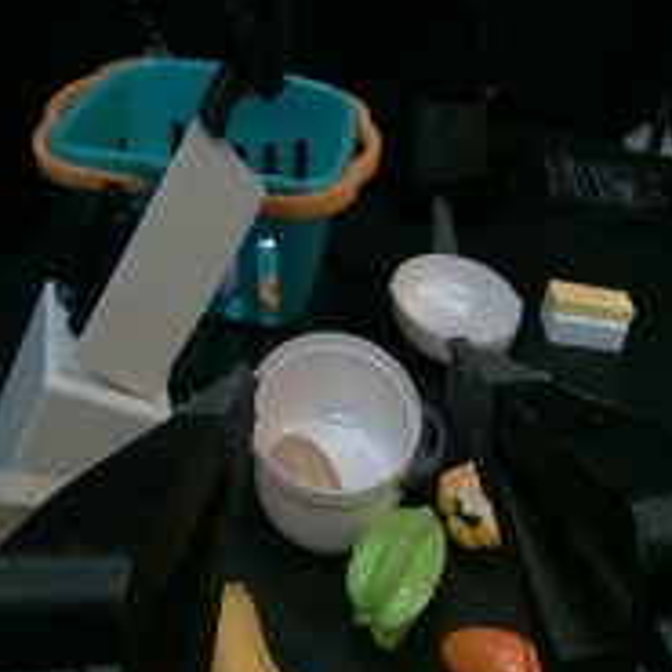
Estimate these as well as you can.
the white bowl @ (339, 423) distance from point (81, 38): 21 in.
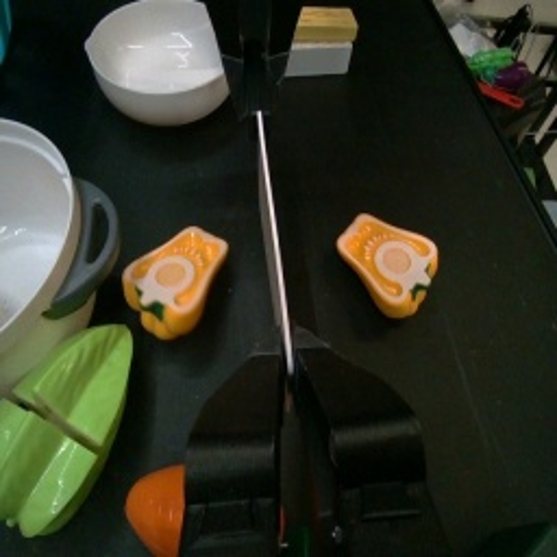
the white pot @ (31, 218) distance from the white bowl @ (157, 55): 7 in.
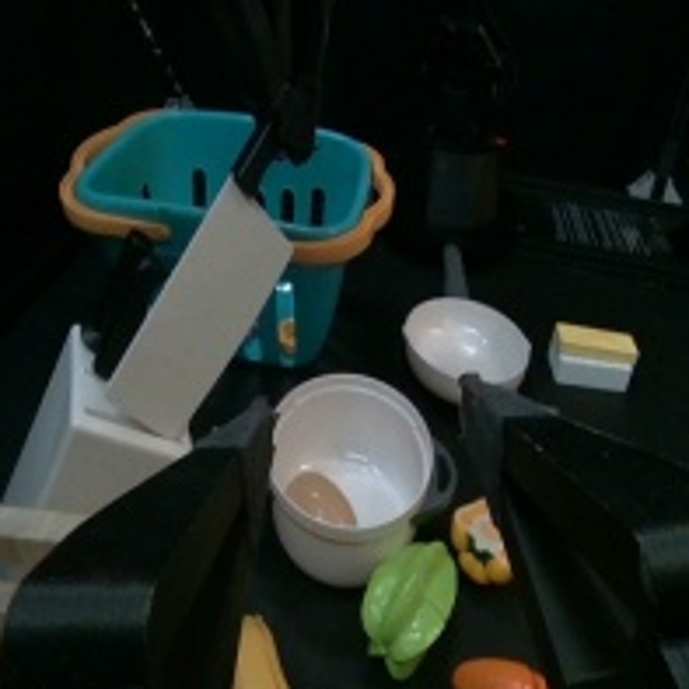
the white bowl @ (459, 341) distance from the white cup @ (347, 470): 7 in.
